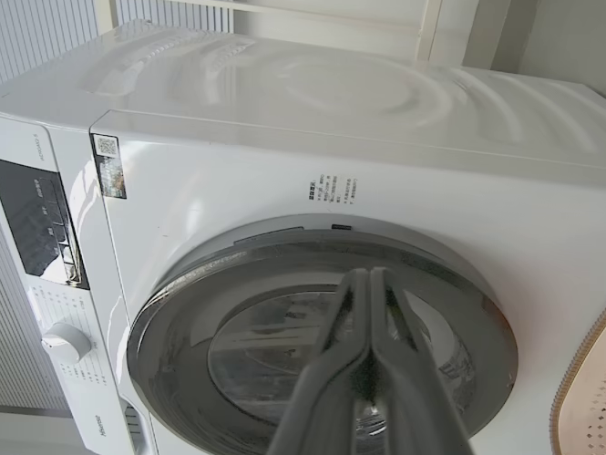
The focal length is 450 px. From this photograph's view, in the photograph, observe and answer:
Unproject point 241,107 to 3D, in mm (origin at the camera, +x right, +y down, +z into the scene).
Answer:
(-68, -133, 515)

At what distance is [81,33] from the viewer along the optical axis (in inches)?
53.46

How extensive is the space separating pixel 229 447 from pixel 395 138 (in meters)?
0.495

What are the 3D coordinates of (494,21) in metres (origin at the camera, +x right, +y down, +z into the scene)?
(0.494, -0.536, 1.129)

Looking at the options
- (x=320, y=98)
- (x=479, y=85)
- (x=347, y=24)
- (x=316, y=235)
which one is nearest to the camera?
(x=316, y=235)

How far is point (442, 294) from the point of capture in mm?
471

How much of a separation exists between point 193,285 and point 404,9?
108.7 cm

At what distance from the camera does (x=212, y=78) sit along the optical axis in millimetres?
593

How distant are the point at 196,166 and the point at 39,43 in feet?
4.102

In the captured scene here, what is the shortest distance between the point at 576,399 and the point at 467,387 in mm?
151

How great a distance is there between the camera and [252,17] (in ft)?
4.246

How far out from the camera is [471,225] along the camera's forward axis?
1.513 ft

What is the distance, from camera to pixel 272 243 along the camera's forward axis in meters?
0.452

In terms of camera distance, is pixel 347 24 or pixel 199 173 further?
pixel 347 24

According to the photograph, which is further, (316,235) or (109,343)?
(109,343)

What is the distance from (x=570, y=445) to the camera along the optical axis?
1.815 ft

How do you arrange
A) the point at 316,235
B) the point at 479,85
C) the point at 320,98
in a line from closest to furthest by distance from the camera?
the point at 316,235 < the point at 320,98 < the point at 479,85

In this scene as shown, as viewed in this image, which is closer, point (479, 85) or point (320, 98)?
point (320, 98)

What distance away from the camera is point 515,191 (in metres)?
0.437

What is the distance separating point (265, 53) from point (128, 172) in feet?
1.293

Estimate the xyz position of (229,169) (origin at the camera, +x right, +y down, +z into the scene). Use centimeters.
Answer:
(-7.1, -5.6, 44.8)

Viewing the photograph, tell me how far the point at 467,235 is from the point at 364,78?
1.103ft

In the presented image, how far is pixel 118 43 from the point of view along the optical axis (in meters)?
0.693
